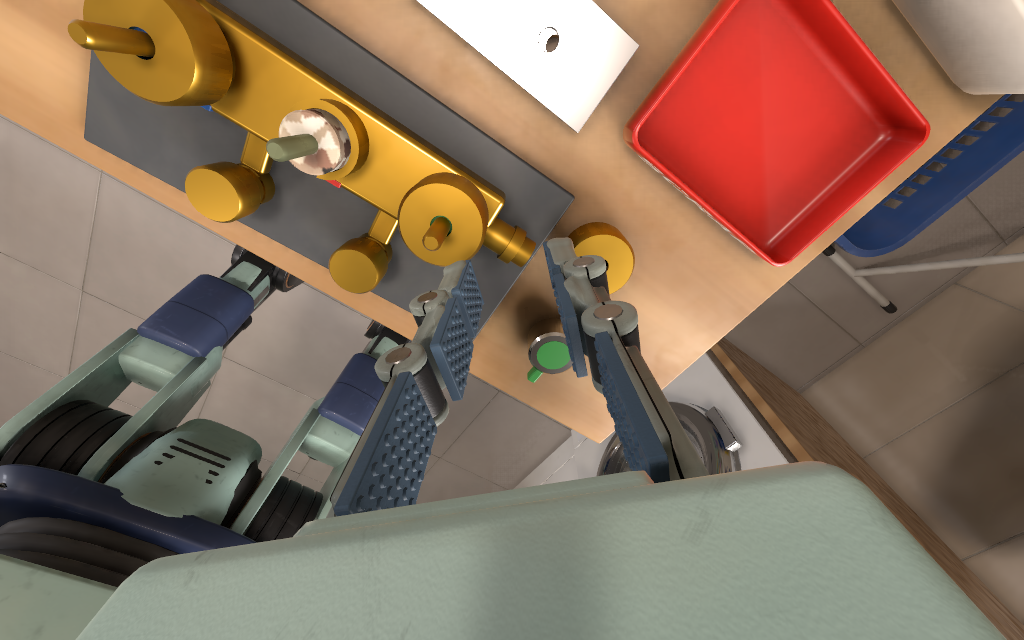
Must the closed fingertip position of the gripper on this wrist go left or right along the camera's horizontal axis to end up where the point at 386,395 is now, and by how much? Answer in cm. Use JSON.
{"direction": "left", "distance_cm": 3.4}

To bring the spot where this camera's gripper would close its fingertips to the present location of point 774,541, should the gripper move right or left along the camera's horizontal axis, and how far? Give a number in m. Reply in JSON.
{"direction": "right", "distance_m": 0.025}

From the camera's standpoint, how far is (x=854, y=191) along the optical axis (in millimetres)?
255

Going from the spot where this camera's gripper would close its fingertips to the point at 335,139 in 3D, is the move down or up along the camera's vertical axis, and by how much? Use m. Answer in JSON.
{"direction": "up", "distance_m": 0.083}

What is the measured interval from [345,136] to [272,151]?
48 mm

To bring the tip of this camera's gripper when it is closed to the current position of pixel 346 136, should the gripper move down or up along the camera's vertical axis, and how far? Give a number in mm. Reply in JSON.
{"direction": "up", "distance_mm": 90}

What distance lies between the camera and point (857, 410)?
1264 millimetres

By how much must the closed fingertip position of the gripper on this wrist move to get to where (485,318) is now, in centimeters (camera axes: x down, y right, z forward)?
(1.1, -2.2, 15.2)

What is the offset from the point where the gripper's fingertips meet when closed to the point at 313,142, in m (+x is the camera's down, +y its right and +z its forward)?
(-0.080, -0.103, 0.031)

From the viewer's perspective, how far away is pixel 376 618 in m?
0.04

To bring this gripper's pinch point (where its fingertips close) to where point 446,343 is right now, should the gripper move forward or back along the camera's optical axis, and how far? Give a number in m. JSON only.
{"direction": "back", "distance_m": 0.044}

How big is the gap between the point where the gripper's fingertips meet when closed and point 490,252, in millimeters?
131

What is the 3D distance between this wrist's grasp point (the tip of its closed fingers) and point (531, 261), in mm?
140

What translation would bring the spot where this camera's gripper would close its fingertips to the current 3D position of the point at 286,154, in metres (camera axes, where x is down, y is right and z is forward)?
(-0.064, -0.104, 0.009)

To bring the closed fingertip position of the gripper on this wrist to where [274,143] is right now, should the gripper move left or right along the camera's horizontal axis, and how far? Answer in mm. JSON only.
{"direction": "left", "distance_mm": 108}

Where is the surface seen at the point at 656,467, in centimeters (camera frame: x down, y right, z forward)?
(2.6, 2.6, 6.8)

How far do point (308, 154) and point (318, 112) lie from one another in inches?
0.93

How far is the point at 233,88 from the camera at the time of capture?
0.727 ft

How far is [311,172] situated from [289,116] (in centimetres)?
2.8

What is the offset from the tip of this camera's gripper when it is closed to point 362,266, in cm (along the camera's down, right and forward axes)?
(-2.3, -9.9, 8.5)
